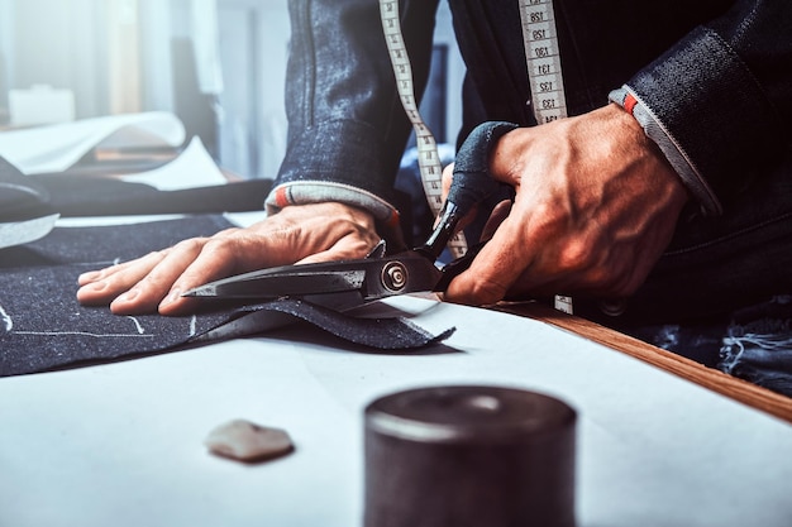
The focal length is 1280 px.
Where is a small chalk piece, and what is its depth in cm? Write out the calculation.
Position in the image: (248, 441)
Edges: (206, 439), (292, 445)
Size in pixels = sqrt((292 - 206)^2 + (445 - 439)^2) = 86 px
True size: about 4.6 cm
Distance = focal length * true size / size in pixels = 1280 * 4.6 / 86 = 68.5 cm
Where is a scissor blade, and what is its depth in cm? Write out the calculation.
Position in the image: (330, 279)
Edges: (184, 295), (439, 272)
Size in pixels = sqrt((439 - 184)^2 + (295 - 272)^2) = 256 px
True size: about 17.9 cm
Distance = focal length * true size / size in pixels = 1280 * 17.9 / 256 = 89.5 cm
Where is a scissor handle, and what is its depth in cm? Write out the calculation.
Position in the image: (467, 182)
Edges: (433, 257), (497, 121)
Size in pixels = sqrt((497 - 433)^2 + (257 - 121)^2) = 150 px
True size: about 11.4 cm
Distance = focal length * true size / size in pixels = 1280 * 11.4 / 150 = 97.3 cm
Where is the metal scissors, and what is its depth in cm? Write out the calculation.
Position in the image: (378, 266)
Edges: (186, 296), (497, 187)
Size in pixels = sqrt((497 - 186)^2 + (296 - 187)^2) = 330 px
True size: about 23.4 cm
Distance = focal length * true size / size in pixels = 1280 * 23.4 / 330 = 90.8 cm
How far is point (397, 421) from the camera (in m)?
0.558
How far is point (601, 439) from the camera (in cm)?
68.9
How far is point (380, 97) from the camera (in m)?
1.242
